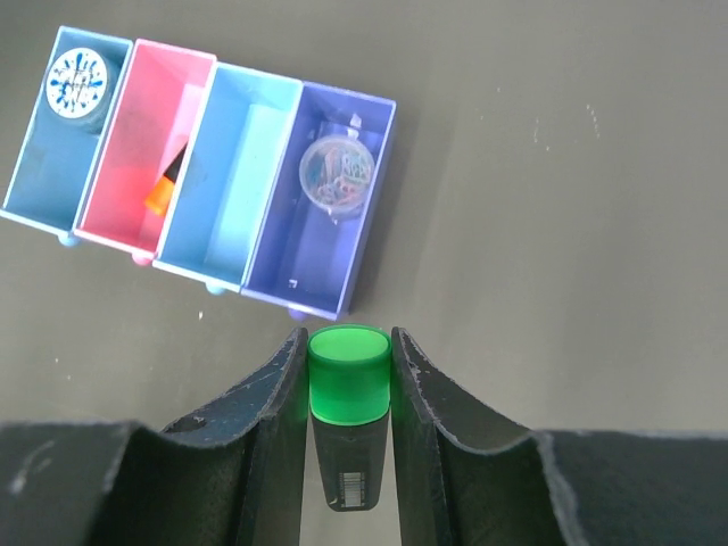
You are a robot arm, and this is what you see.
distance from camera to the spot at <102, 383>?

0.424 metres

Along the viewing direction, how far away is the spot at <563, 394>?

0.368 metres

Compute the depth of the spot at <180, 299> in camera coordinates.

0.418 metres

Could you estimate how far the spot at <471, 208> is from the camera?

0.388 metres

What's farther from the viewpoint: the spot at <408, 494> or the spot at <350, 311>?

The spot at <350, 311>

Report the depth value at the spot at <636, 187>.

0.371 metres

